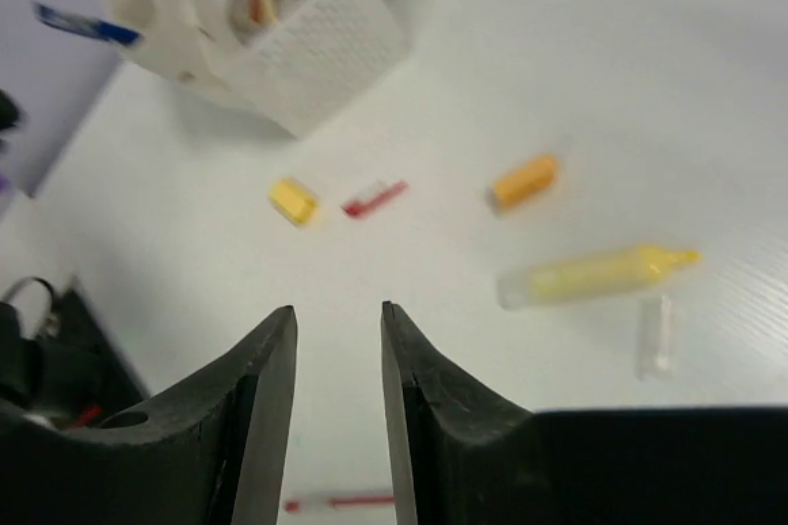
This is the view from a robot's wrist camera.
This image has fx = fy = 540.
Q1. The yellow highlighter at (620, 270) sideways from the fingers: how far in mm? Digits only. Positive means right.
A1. 151

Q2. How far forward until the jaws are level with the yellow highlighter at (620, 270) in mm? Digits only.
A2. 97

